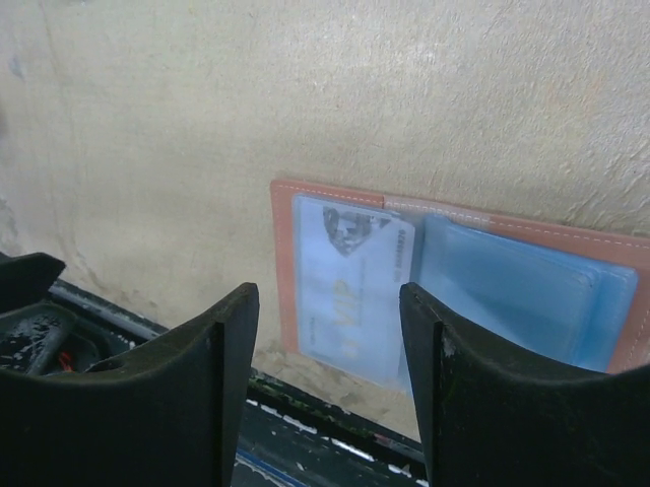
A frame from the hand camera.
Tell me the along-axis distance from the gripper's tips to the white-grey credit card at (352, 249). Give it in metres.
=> That'd be 0.029 metres.
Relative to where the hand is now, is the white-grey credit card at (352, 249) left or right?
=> Right, I think.
